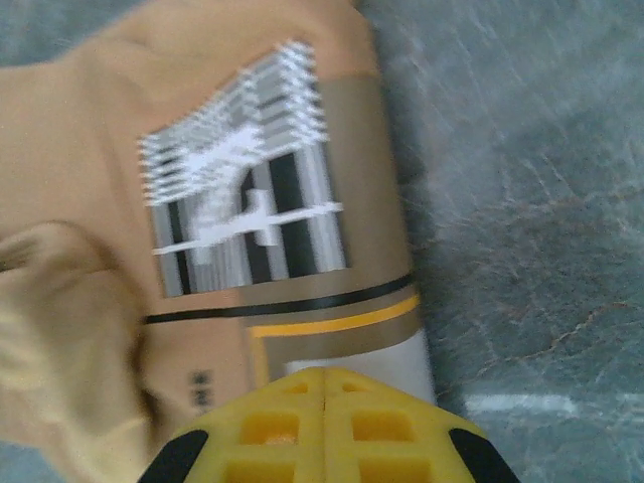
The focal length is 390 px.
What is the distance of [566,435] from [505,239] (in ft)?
0.182

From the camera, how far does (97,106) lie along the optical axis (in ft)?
0.435

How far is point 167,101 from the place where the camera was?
0.384 feet

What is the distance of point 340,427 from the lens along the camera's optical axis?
0.065 m

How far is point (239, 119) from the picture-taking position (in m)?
0.102

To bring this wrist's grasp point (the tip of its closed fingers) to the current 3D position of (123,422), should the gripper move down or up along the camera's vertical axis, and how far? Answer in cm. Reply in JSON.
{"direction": "down", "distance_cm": 2.7}

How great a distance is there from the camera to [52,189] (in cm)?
14.8

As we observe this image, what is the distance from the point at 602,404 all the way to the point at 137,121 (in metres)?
0.157

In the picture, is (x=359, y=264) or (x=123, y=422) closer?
(x=359, y=264)

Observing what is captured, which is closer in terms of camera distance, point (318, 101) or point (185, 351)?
point (318, 101)

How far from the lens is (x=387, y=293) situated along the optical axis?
94 mm

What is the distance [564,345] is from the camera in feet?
0.335

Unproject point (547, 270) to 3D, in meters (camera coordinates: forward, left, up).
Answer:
(0.101, -0.057, -0.008)

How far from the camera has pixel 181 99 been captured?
0.114 metres

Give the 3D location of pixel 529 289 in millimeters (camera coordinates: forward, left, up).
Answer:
(104, -54, -14)

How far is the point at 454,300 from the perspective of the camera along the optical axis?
0.114m

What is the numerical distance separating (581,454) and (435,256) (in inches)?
2.56

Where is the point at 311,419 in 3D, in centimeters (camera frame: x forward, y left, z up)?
(6.8, 0.3, -3.1)

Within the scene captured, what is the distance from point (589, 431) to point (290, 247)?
0.092 metres

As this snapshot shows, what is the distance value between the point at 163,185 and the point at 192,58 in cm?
4.0

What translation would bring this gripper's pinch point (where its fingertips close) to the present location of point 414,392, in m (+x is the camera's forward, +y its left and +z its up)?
(0.004, -0.021, -0.003)

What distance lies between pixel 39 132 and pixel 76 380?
3.65 inches

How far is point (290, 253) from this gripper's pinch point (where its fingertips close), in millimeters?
33

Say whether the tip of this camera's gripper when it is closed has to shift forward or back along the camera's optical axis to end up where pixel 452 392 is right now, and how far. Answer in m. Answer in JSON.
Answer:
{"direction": "forward", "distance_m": 0.025}
